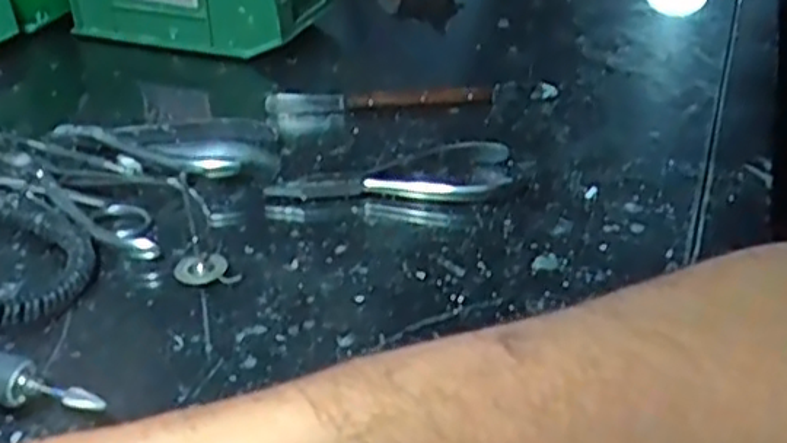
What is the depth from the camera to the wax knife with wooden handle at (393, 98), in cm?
49.4
